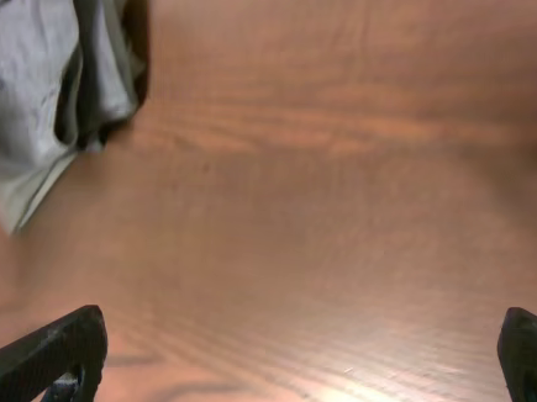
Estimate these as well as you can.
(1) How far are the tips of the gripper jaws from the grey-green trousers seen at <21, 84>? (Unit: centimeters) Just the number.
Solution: 43.7
